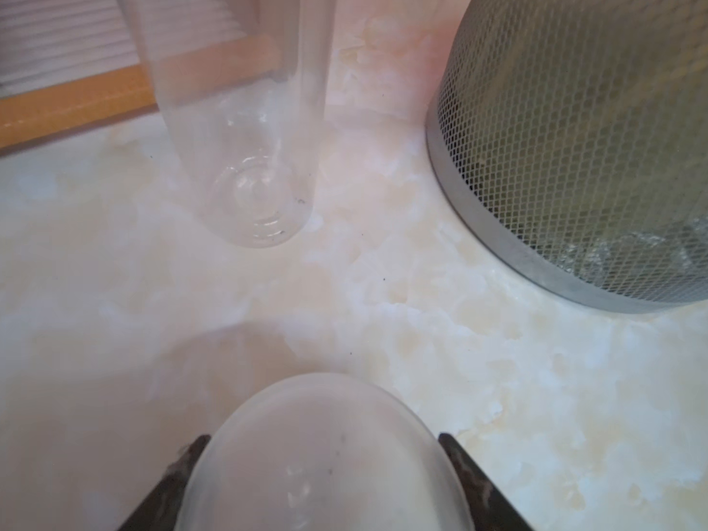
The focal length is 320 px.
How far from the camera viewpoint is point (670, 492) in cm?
14.8

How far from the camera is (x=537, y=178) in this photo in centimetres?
14.6

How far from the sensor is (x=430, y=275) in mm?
166

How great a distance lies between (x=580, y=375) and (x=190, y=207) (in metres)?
0.201

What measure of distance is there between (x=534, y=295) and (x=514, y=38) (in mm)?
109

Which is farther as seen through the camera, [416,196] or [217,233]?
[416,196]

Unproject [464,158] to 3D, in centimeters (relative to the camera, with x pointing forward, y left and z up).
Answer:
(17.5, -5.6, 5.2)

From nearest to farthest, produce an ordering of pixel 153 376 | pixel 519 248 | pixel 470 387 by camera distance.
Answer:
pixel 153 376, pixel 470 387, pixel 519 248

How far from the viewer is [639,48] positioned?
102mm

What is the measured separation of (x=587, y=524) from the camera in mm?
135

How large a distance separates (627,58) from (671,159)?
0.034m

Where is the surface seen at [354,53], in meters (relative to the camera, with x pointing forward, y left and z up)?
(0.227, 0.001, 0.138)

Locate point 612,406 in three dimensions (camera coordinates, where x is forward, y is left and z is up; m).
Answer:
(0.158, -0.116, -0.060)

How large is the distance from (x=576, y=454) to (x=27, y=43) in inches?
13.39

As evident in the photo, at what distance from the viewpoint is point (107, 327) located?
124 millimetres

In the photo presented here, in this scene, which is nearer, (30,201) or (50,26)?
(30,201)

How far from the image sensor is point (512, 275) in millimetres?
176

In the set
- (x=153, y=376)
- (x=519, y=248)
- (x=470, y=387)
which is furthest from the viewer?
(x=519, y=248)

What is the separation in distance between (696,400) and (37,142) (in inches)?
13.49

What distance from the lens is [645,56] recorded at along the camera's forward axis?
101 millimetres

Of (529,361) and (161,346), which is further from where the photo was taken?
(529,361)

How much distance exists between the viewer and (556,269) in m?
0.165

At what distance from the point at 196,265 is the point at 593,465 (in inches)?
7.45
